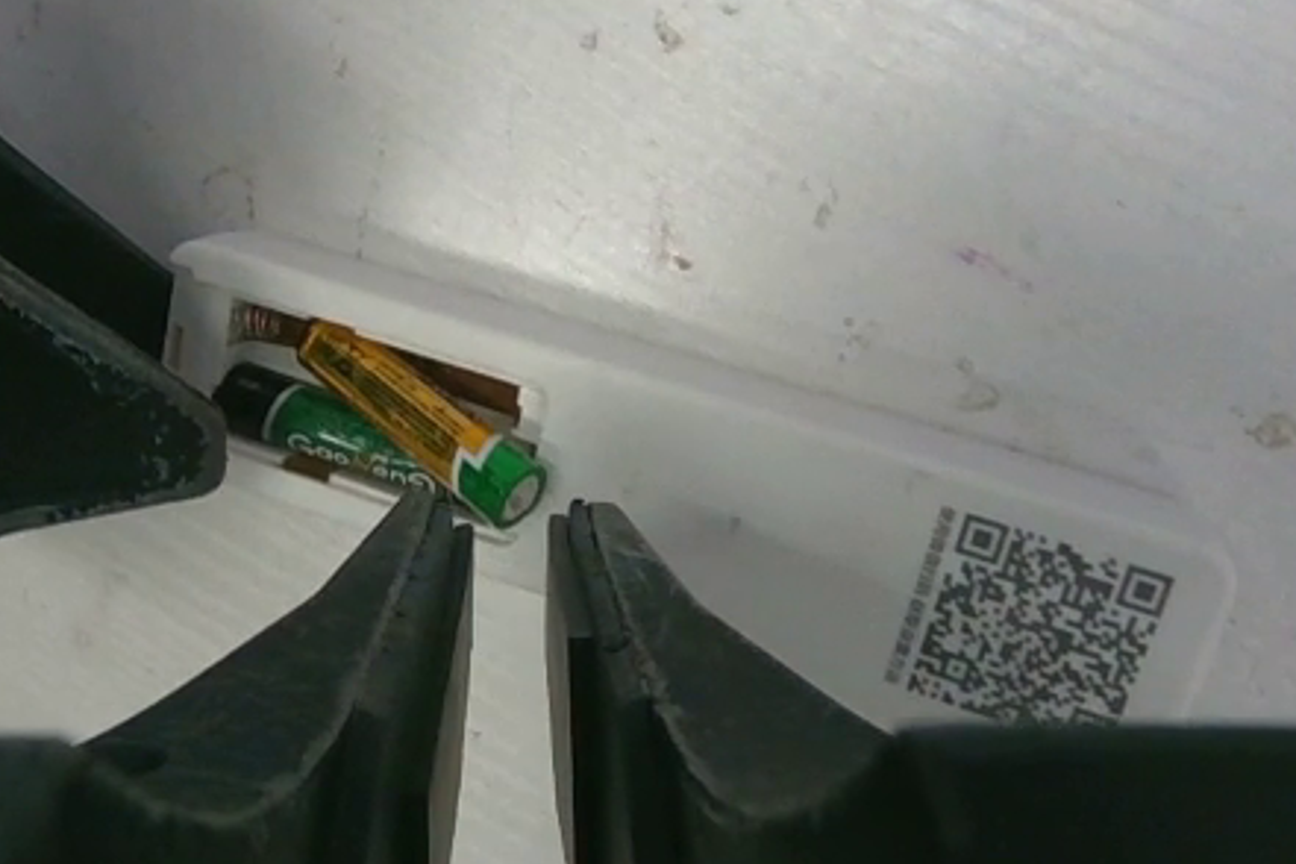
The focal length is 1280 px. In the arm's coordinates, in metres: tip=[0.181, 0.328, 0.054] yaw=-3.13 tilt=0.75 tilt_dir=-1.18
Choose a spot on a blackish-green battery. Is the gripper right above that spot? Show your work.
Blackish-green battery: at (286, 409)
Going straight down, the gripper lands at: (569, 463)
Error right in the image ~ -0.044 m
Error up in the image ~ 0.004 m
Image right, in the arm's axes = (cos(yaw), sin(yaw)) = (cos(-3.13), sin(-3.13)) = (-1.000, -0.012)
Image up, in the arm's axes = (-sin(yaw), cos(yaw)) = (0.012, -1.000)
Move = error right * image right + error up * image up = -0.044 * (-1.000, -0.012) + 0.004 * (0.012, -1.000) = (0.044, -0.003) m
Goal = tip + move = (0.181, 0.328) + (0.044, -0.003) = (0.225, 0.325) m
Distance to move = sqrt(0.044**2 + (-0.003)**2) = 0.044 m
Lined up (within 0.02 m)? 0.044 >= 0.02, so no
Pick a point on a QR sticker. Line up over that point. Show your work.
QR sticker: at (1030, 621)
Going straight down, the gripper lands at: (569, 463)
Error right in the image ~ 0.059 m
Error up in the image ~ -0.015 m
Image right, in the arm's axes = (cos(yaw), sin(yaw)) = (cos(-3.13), sin(-3.13)) = (-1.000, -0.012)
Image up, in the arm's axes = (-sin(yaw), cos(yaw)) = (0.012, -1.000)
Move = error right * image right + error up * image up = 0.059 * (-1.000, -0.012) + (-0.015) * (0.012, -1.000) = (-0.059, 0.014) m
Goal = tip + move = (0.181, 0.328) + (-0.059, 0.014) = (0.122, 0.342) m
Distance to move = sqrt((-0.059)**2 + 0.014**2) = 0.061 m
Already lined up (within 0.02 m)? 0.061 >= 0.02, so no
